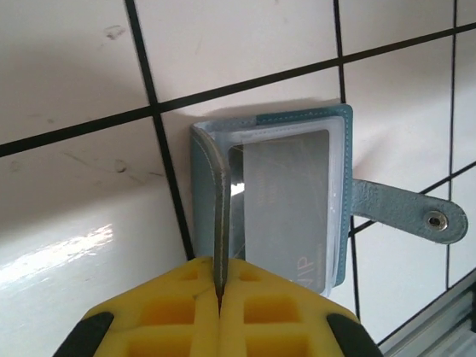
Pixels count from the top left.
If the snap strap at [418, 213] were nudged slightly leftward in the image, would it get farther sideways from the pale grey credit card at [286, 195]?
No
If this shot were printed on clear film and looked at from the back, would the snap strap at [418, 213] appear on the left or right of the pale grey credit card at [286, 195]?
Left
